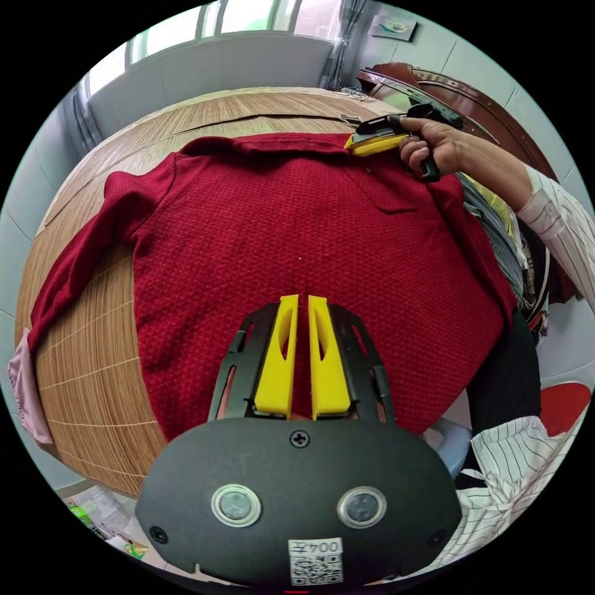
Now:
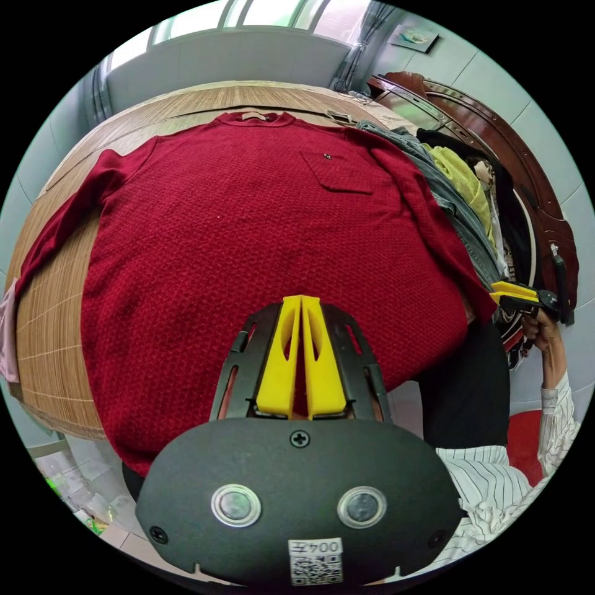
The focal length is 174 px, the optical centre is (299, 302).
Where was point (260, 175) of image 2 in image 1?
[321, 201]
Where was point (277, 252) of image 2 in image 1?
[368, 292]
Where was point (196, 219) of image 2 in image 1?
[274, 260]
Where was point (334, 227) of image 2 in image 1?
[402, 256]
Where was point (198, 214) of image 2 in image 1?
[274, 254]
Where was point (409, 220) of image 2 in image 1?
[448, 232]
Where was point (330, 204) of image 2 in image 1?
[392, 231]
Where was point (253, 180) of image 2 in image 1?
[316, 207]
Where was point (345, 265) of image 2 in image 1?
[419, 295]
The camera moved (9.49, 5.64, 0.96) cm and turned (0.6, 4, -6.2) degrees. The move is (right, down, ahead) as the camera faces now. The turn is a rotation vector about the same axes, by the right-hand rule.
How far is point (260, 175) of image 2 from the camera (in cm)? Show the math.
Match in image 1: (321, 201)
Lens distortion: too large to triangulate
Depth ≈ 23.3 cm
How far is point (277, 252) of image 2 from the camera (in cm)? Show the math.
Match in image 1: (368, 292)
Lens distortion: small
Without the rotation = (368, 292) rotated by (-0.6, -4, 6.2) degrees = (355, 301)
Disparity in x = 355 − 277 = 78 px
Pixels from centre = 355 − 299 = 56 px
Depth = (focal length × move right − pixels from centre × move ahead) ÷ disparity = (174 × 9.49 − 56 × 0.96) ÷ 78 = (1651.26 − 53.76) ÷ 78 = 1597.5 ÷ 78 = 20.5 cm
